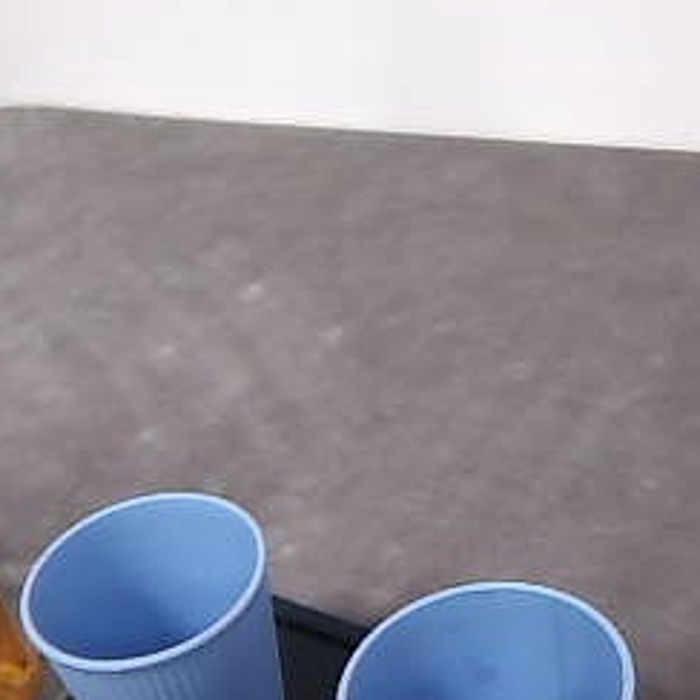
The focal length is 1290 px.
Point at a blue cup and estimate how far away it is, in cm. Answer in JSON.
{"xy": [144, 601], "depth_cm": 46.9}
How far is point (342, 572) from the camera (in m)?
0.569
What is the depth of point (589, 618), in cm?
37.0
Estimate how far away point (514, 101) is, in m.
0.819
